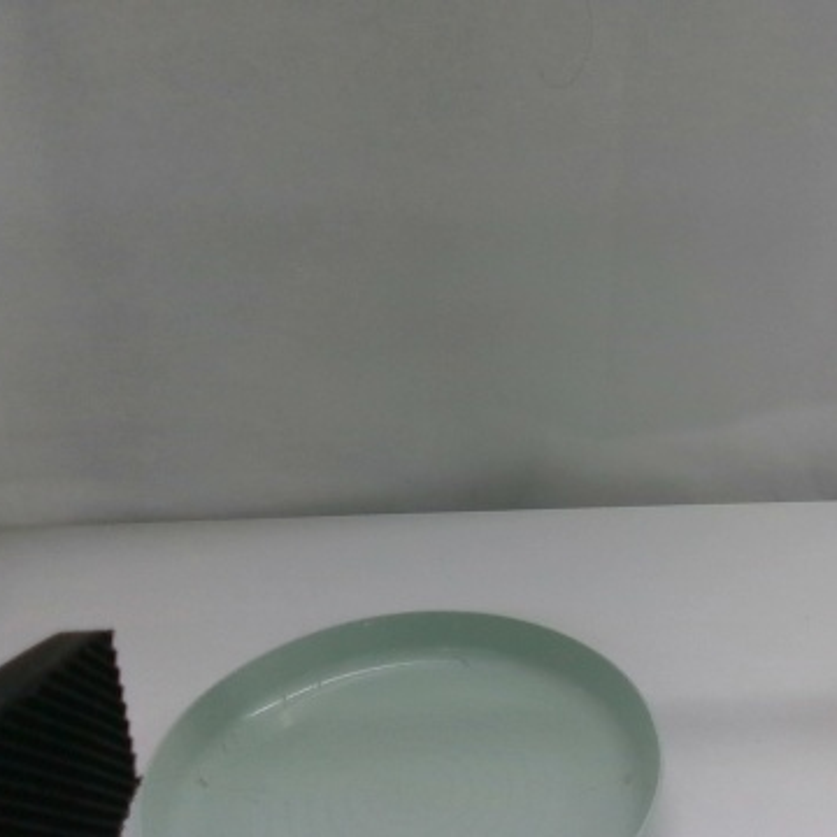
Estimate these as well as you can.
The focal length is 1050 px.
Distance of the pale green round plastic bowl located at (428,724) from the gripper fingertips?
~12.8 inches

